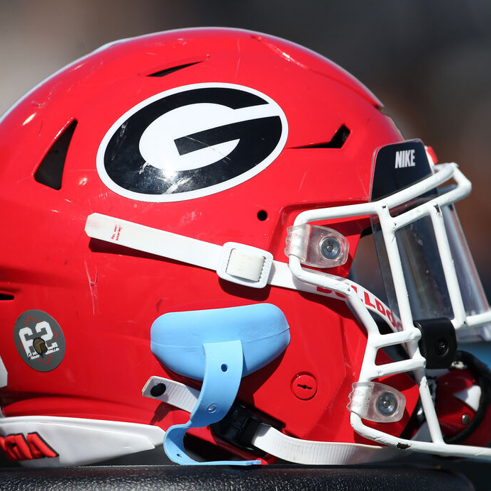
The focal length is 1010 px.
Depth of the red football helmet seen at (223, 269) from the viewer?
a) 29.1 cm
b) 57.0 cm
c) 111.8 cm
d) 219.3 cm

b

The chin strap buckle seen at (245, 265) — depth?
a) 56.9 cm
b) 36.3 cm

a

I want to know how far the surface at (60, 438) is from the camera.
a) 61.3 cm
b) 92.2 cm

a

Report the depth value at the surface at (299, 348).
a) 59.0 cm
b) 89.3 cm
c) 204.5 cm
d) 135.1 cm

a

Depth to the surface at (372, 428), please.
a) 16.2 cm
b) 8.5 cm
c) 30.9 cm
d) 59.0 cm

d

